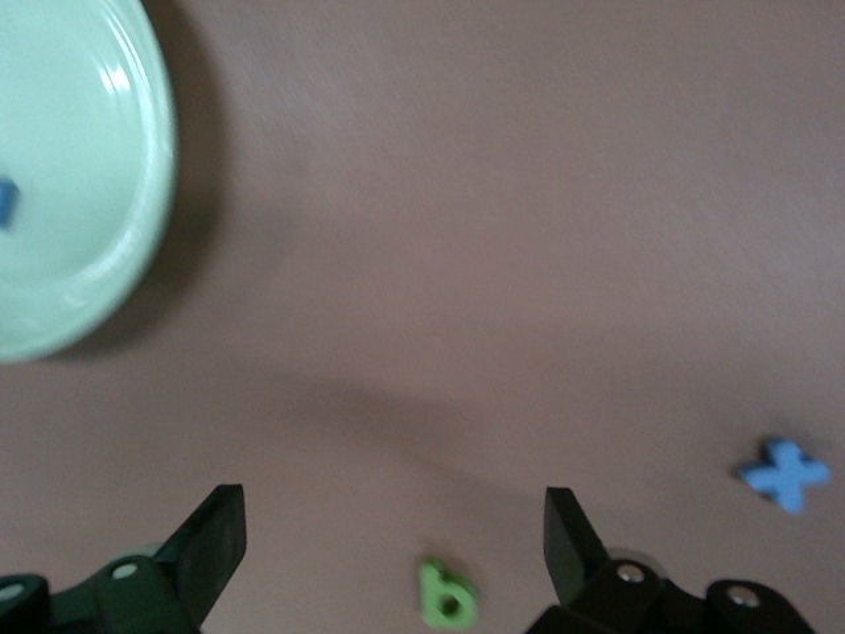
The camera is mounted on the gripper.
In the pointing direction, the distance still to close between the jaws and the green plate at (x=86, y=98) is seven centimetres.
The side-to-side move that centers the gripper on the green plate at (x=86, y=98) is fourteen centimetres to the left.
